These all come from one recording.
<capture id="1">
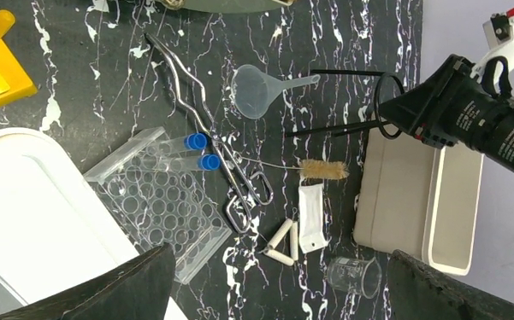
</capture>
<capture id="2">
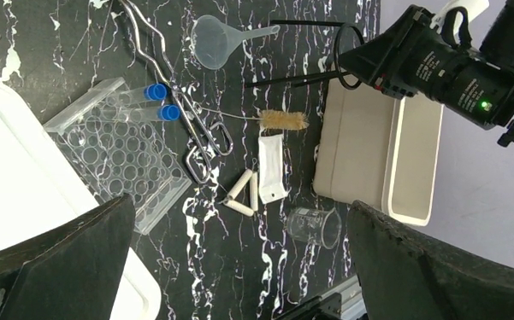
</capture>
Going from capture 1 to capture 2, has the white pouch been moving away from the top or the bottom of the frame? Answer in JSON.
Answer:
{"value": "the bottom"}
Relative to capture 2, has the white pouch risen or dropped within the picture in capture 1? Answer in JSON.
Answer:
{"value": "dropped"}
